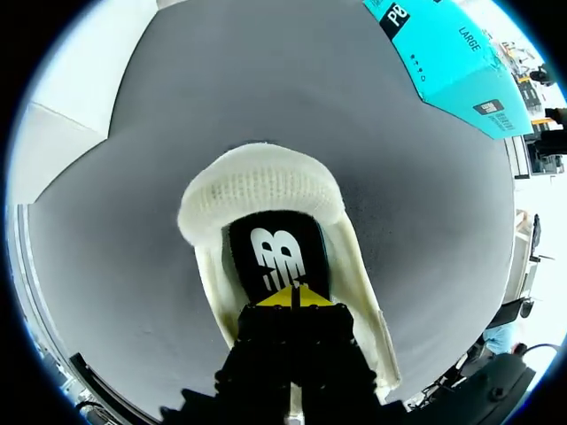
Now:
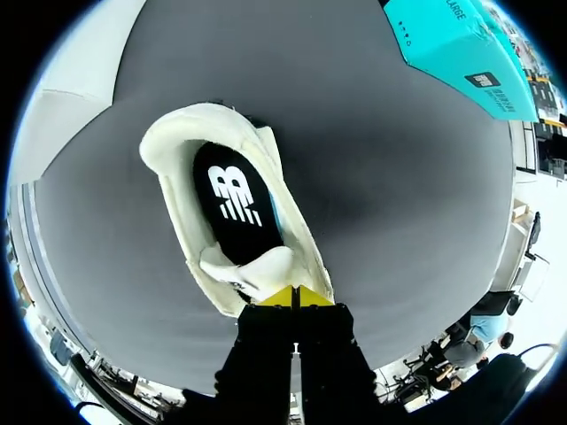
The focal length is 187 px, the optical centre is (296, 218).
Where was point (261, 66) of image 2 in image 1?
[285, 106]
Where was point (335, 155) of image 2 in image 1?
[370, 210]
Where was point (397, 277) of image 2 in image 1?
[424, 320]
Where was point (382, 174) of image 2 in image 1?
[412, 224]
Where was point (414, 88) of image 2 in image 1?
[432, 126]
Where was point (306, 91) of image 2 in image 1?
[337, 137]
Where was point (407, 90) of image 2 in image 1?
[427, 129]
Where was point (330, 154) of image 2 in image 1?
[365, 210]
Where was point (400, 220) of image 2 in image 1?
[427, 267]
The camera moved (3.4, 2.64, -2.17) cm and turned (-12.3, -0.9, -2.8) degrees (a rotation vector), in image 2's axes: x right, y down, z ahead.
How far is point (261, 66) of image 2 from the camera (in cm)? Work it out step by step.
Match in image 1: (285, 106)
Lens distortion: too large to triangulate
Depth by eye ≈ 14.4 cm
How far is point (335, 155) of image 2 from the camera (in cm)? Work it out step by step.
Match in image 1: (370, 210)
Lens distortion: small
With the camera's turn undone = (370, 210) rotated by (12.3, 0.9, 2.8) degrees = (377, 173)
Disparity in x = 377 − 335 = 42 px
Pixels from centre = 377 − 296 = 81 px
Depth = (focal length × move right − pixels from centre × move ahead) / disparity = (187 × 3.4 − 81 × (-2.17)) / 42 = (635.8 − (-175.77)) / 42 = 811.57 / 42 = 19.3 cm
